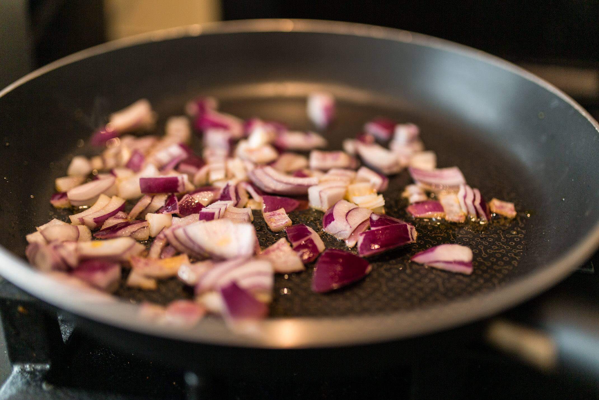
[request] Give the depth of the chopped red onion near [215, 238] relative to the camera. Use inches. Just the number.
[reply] 8.8
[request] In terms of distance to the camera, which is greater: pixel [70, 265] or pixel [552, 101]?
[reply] pixel [552, 101]
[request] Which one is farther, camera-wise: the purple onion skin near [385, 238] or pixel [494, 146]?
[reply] pixel [494, 146]
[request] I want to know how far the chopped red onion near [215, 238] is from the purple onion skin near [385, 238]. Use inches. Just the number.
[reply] 2.4
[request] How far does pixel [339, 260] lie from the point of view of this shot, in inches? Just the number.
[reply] 8.9
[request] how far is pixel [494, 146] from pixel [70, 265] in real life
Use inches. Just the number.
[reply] 7.7
